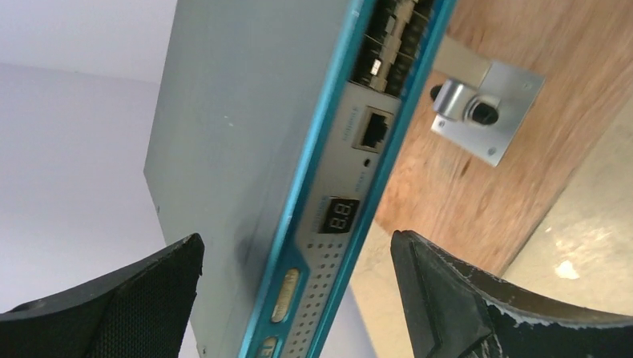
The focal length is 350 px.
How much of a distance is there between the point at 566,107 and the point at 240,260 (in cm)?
33.2

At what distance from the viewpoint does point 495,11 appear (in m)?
0.367

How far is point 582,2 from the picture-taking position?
0.303m

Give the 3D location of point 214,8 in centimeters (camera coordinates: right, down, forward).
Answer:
(-6.7, -11.2, 22.5)

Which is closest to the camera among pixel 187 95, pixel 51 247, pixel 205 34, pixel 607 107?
pixel 205 34

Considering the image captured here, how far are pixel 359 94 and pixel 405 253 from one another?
0.063m

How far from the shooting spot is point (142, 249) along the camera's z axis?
49.7 centimetres

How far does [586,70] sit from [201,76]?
0.330 meters

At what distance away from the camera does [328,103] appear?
111mm

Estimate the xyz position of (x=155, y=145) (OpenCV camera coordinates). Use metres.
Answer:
(-0.158, -0.033, 0.337)

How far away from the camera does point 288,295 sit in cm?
13.5

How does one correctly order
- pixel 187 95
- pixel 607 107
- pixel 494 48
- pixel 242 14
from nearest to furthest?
pixel 242 14 < pixel 187 95 < pixel 607 107 < pixel 494 48

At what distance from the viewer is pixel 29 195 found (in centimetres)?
46.5

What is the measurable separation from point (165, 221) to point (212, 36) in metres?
0.142

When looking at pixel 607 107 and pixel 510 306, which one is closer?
pixel 510 306

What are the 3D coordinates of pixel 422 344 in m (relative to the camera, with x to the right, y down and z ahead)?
(0.035, 0.055, 0.113)

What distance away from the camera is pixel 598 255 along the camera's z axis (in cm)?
30.9

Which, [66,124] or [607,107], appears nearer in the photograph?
[607,107]

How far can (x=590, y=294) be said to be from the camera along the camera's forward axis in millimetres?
315

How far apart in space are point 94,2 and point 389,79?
1.898ft

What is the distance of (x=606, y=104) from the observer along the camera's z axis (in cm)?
29.2

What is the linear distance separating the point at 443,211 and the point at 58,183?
1.748 feet

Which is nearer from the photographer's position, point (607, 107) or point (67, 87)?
point (607, 107)
